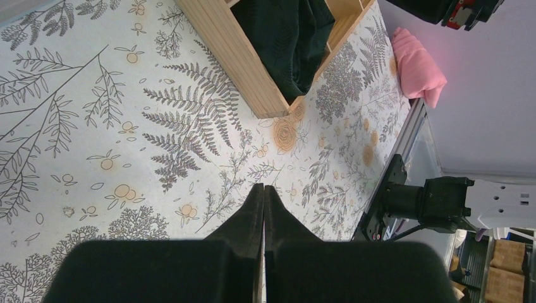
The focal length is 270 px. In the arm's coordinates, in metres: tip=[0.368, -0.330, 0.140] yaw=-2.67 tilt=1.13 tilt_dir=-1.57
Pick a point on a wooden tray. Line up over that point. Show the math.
Wooden tray: at (209, 14)
Going straight down, the gripper lands at: (166, 182)
Gap right in the picture ≈ 0.015 m
Gap up in the picture ≈ 0.145 m
Picture right, in the arm's axes = (cos(yaw), sin(yaw)) = (cos(-2.67), sin(-2.67)) = (-0.891, -0.454)
Picture up, in the arm's axes = (-sin(yaw), cos(yaw)) = (0.454, -0.891)
Move = gap right × picture right + gap up × picture up = 0.015 × (-0.891, -0.454) + 0.145 × (0.454, -0.891) = (0.052, -0.136) m
New position = tip + move = (0.368, -0.330) + (0.052, -0.136) = (0.420, -0.466) m
Length of the move = √(0.052² + (-0.136)²) = 0.146 m
Lined up before moving (within 0.02 m)? 0.146 ≥ 0.02, so no
